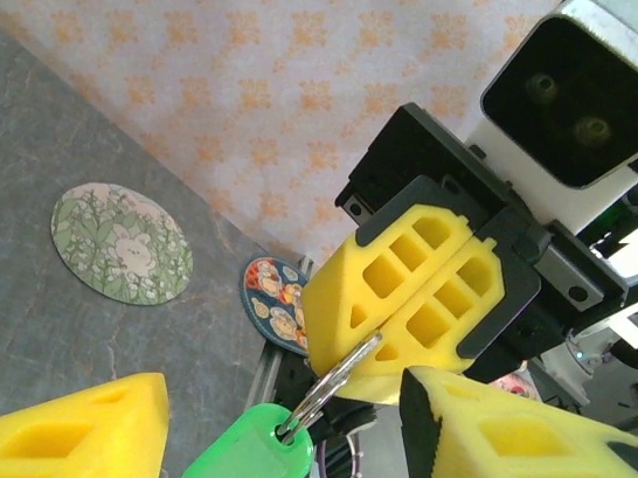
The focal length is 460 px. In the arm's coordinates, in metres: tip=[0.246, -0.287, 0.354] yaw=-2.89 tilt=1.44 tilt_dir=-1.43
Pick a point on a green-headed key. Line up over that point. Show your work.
Green-headed key: at (250, 456)
Where the gripper would land: below the picture
Offset right in the picture ≈ 0.009 m
Offset up in the picture ≈ -0.002 m
Picture right, in the arm's axes = (cos(yaw), sin(yaw)) = (cos(-2.89), sin(-2.89)) = (-0.969, -0.249)
Picture up, in the arm's axes = (-sin(yaw), cos(yaw)) = (0.249, -0.969)
Move = offset right × picture right + offset up × picture up = 0.009 × (-0.969, -0.249) + (-0.002) × (0.249, -0.969) = (-0.009, 0.000) m
Goal = tip + move = (0.246, -0.287) + (-0.009, 0.000) = (0.237, -0.287) m
Length of the move = √((-0.009)² + 0.000²) = 0.009 m
Lined up to begin with (within 0.02 m)? 0.009 < 0.02, so yes
